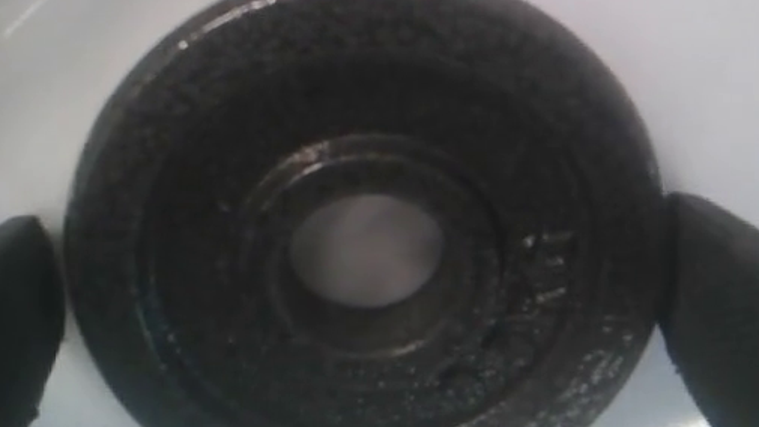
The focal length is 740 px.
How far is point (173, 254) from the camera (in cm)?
10.8
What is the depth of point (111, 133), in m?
0.10
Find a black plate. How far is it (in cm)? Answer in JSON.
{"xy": [361, 66], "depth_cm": 10.1}
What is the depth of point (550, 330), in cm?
11.2
